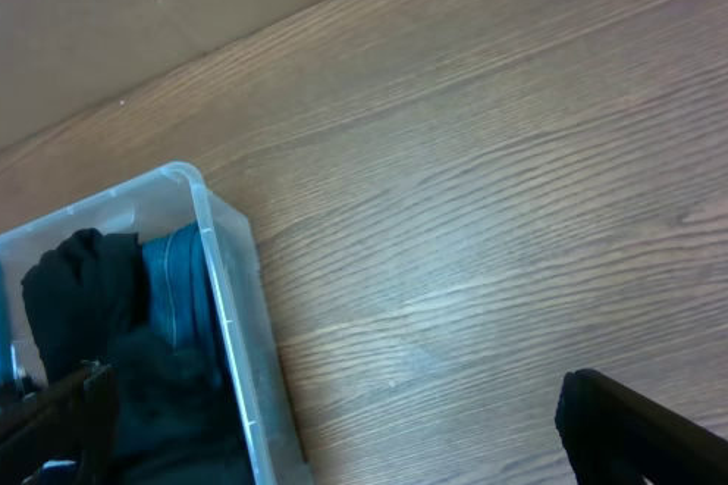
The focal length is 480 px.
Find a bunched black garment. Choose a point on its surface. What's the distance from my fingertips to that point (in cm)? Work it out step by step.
Where the fingertips would meet: at (336, 393), depth ≈ 9.5 cm
Bunched black garment: at (85, 293), depth ≈ 45.1 cm
Forward = object depth - fingertip depth = 45.1 - 9.5 = 35.6 cm
Right of the fingertips ≈ -24.0 cm
Down from the fingertips ≈ 3.6 cm
Straight-line distance = √(forward² + right² + down²) = √(35.6² + (-24.0)² + 3.6²) = 43.1 cm
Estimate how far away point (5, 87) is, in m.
0.577
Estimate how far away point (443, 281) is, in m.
0.478
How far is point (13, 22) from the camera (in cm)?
49.9
